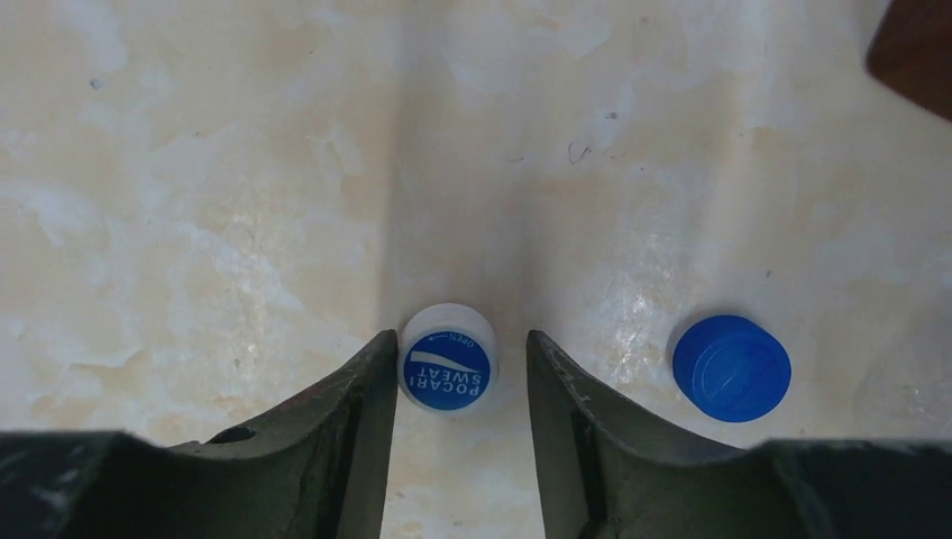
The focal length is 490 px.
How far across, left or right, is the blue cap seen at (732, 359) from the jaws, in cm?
right: 7.7
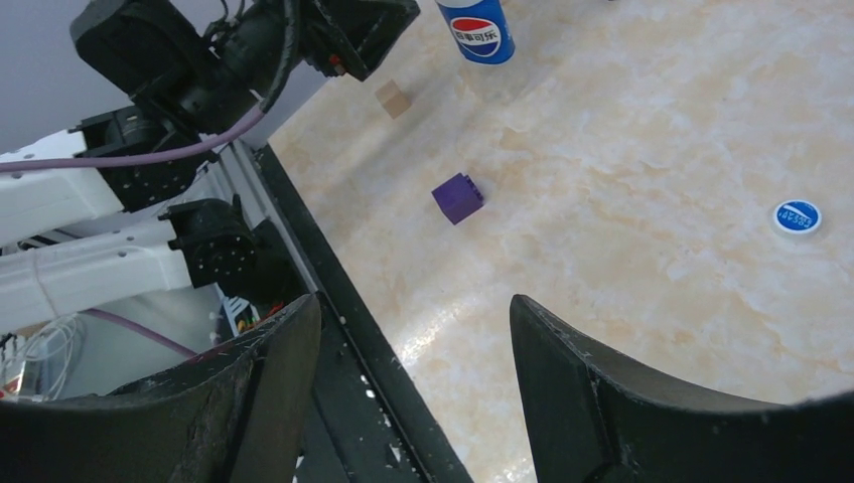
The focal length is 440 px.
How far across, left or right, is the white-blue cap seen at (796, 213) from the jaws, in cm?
right: 28.5
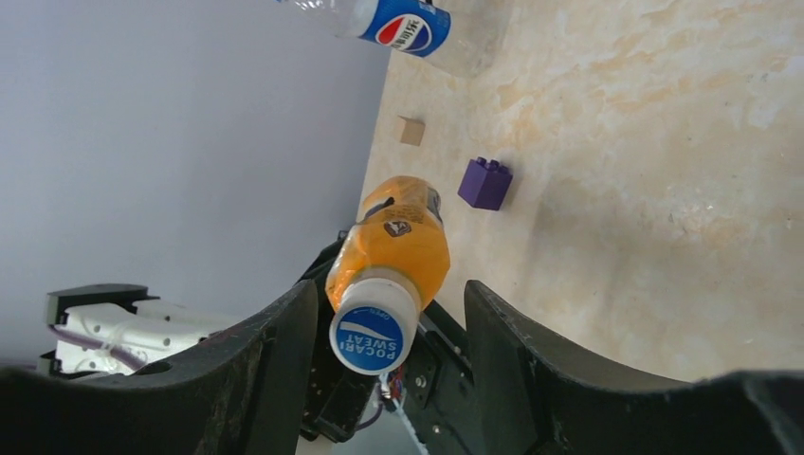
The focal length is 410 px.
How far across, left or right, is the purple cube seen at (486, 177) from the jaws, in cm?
right: 8.3
